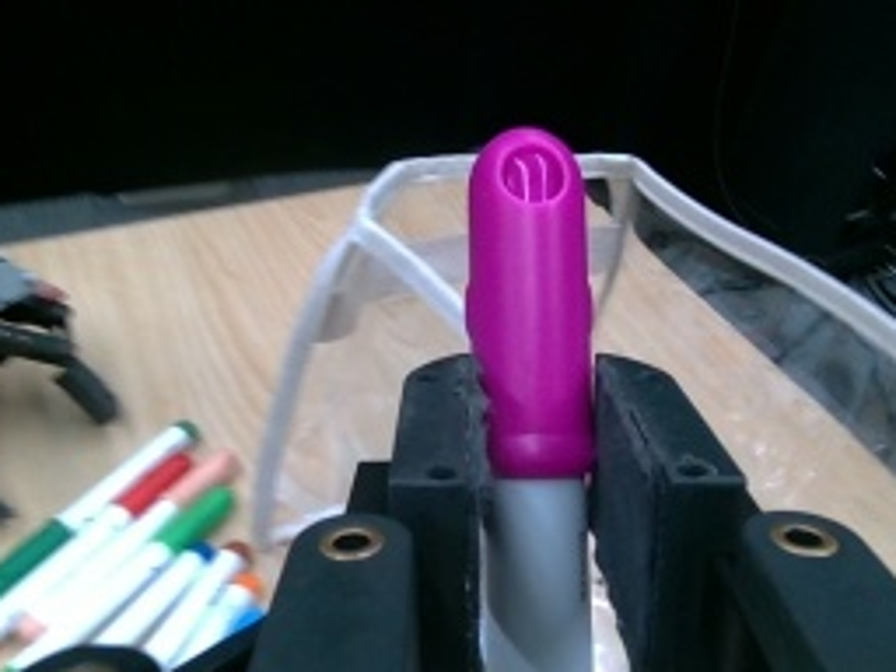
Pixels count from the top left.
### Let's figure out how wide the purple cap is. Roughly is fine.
roughly 2 centimetres

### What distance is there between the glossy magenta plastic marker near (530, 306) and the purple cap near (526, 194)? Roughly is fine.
roughly 2 centimetres

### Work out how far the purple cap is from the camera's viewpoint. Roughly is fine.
roughly 12 centimetres

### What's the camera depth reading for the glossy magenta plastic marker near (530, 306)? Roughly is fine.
roughly 10 centimetres

